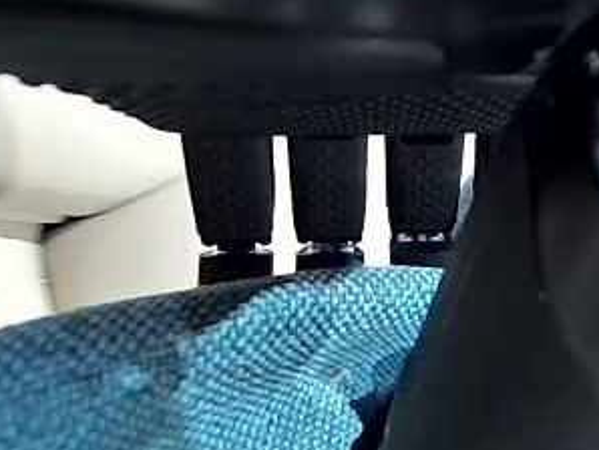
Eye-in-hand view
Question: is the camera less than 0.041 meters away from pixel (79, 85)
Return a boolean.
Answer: false

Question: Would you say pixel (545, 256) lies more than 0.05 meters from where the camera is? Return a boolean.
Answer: true

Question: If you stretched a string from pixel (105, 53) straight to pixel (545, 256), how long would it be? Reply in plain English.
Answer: approx 0.059 meters

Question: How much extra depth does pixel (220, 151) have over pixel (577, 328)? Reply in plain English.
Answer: Roughly 0.050 meters farther from the camera.

